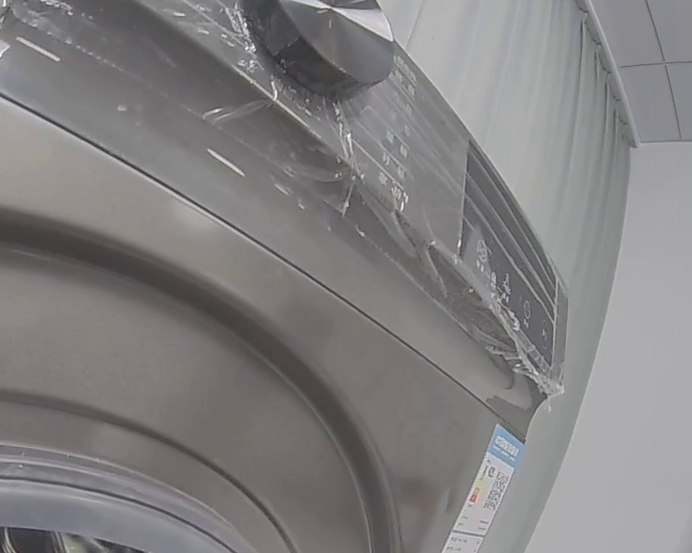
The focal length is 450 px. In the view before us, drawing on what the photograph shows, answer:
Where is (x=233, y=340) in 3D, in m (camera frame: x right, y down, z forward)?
(-0.038, 0.021, 0.149)

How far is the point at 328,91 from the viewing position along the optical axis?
152 mm

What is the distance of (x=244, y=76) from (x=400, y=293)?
0.107 m

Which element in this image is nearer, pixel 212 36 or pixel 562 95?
pixel 212 36

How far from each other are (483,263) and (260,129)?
0.455 feet

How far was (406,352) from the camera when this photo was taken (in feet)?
0.671

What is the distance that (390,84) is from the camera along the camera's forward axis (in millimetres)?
194

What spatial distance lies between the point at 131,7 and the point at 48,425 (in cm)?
12.3

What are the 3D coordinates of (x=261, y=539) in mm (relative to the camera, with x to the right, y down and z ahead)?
(-31, 110, 168)

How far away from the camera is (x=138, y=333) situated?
5.02 inches

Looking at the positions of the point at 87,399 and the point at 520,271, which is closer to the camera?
the point at 87,399

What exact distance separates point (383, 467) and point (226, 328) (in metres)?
0.110

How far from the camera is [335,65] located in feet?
0.464

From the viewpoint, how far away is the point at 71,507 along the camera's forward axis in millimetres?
105

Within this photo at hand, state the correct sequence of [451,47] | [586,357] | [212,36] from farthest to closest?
[586,357], [451,47], [212,36]

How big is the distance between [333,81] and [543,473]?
89.50 inches

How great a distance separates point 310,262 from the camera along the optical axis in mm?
162

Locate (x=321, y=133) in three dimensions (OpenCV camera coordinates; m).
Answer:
(-0.007, -0.048, 0.153)

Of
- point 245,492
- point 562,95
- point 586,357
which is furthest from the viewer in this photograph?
point 586,357

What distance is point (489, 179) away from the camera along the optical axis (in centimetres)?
25.8

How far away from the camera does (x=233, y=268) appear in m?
0.140

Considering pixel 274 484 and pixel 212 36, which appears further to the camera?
pixel 274 484

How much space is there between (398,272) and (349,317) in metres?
0.032
